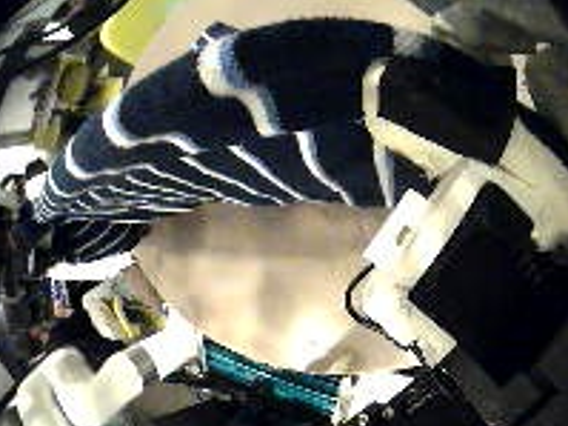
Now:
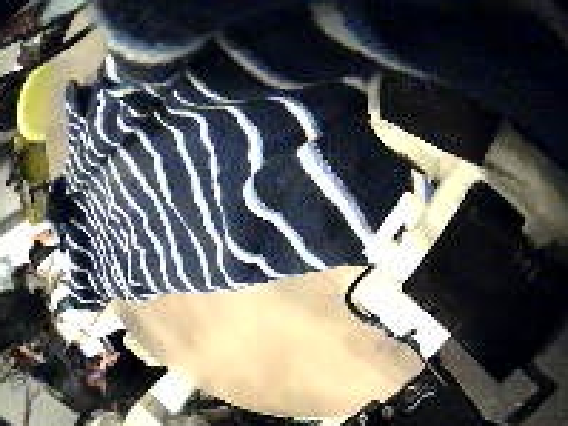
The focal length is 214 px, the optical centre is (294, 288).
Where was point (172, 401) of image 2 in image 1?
[165, 362]
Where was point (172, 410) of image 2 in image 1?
[162, 373]
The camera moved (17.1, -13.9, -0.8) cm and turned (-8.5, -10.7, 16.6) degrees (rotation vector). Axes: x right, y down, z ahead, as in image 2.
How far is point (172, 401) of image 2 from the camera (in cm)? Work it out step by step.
Same point in image 1: (165, 362)
Lens distortion: too large to triangulate
Depth by eye ≈ 47.2 cm
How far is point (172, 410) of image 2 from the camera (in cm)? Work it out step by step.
Same point in image 1: (162, 373)
Lens distortion: too large to triangulate
Depth by eye ≈ 46.7 cm
